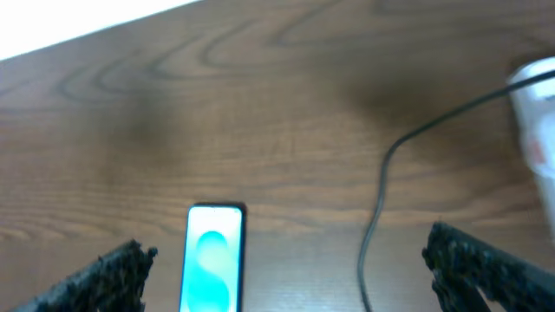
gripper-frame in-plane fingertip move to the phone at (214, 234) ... Left: 7.1 cm, down: 14.9 cm
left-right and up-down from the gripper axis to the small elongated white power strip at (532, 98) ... Right: 22.7 cm, up: 1.4 cm
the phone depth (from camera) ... 32.6 cm
